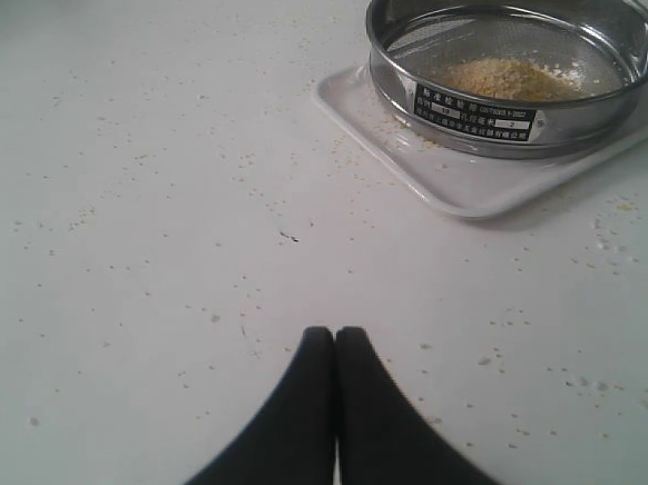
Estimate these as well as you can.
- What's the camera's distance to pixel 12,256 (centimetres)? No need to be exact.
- Approximately 31 centimetres.
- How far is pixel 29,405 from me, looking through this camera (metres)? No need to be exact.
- Roughly 0.25 metres.
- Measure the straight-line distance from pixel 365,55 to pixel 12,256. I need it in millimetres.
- approx 305 millimetres
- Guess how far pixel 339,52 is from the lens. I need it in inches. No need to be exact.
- It's roughly 18 inches from the lens.
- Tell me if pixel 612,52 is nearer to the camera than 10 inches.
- no
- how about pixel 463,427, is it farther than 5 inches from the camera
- yes
